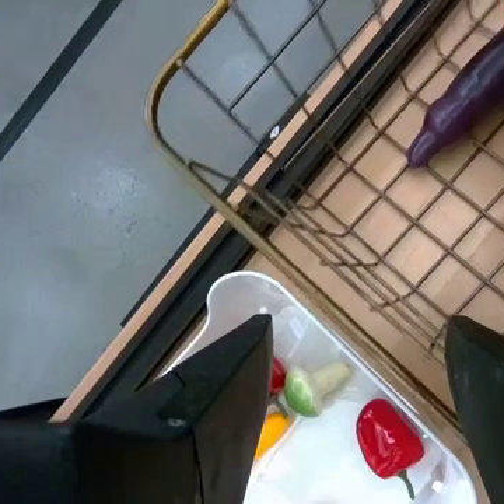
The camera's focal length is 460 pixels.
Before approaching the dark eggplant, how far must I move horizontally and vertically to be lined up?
6.6 cm to the right, 5.6 cm up

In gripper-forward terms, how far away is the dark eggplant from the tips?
14.7 cm

